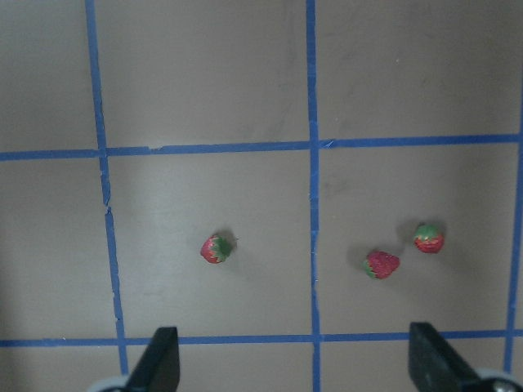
The off-center distance of the strawberry at x=380, y=265 from the gripper centerline is 11.7 centimetres to the right.
The approach depth from the fingertips to the strawberry at x=380, y=265 is about 26.2 centimetres.
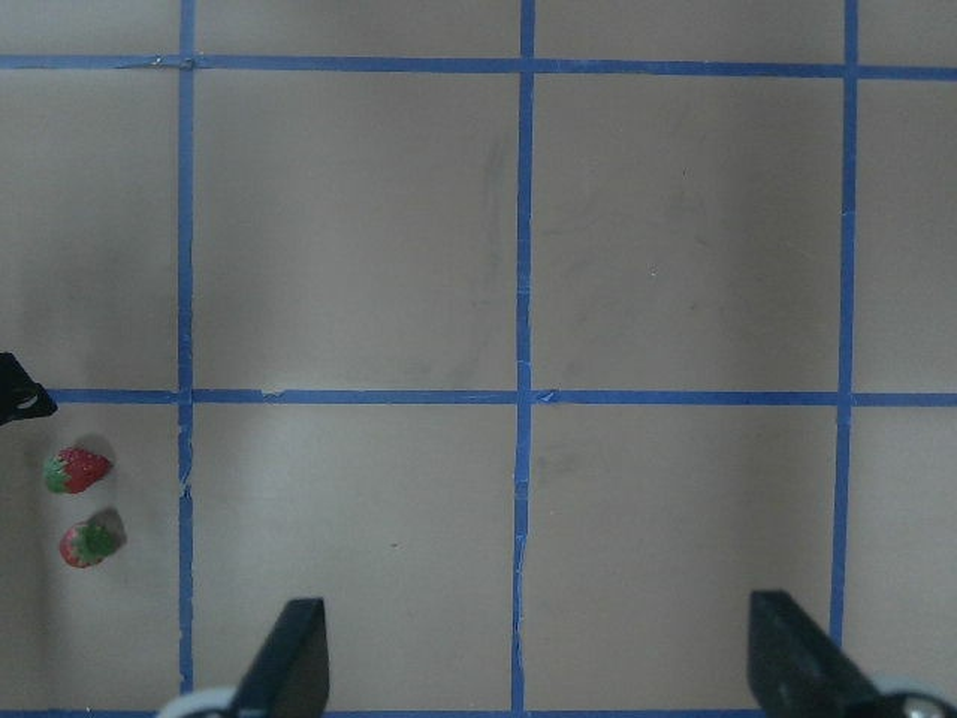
The off-center distance of the strawberry at x=75, y=470 from the gripper centerline is 29.4 centimetres to the left.
The approach depth from the fingertips to the strawberry at x=75, y=470 is about 31.0 centimetres.
